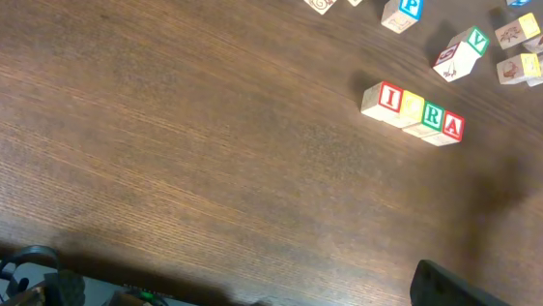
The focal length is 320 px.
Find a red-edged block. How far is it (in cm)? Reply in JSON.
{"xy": [451, 135], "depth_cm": 36.6}
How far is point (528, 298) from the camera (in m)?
0.42
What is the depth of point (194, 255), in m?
0.30
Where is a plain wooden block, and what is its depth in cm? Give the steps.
Pixel: (380, 107)
Edge pixels: (378, 119), (385, 81)
Size in the image = sqrt((385 - 378)^2 + (119 - 81)^2) = 39 px
True size ≈ 4.4 cm
Distance from the camera = focal length * true size / size in the image = 320 * 4.4 / 39 = 36.1 cm
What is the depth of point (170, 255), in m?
0.30
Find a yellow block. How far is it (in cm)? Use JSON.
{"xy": [528, 22], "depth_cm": 42.2}
